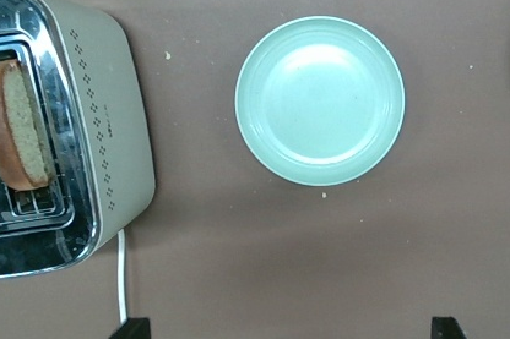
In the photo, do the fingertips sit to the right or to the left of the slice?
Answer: right
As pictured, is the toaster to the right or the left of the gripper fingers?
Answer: left
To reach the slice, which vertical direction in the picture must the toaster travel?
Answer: down
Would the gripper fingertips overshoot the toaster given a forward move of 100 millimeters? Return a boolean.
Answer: false
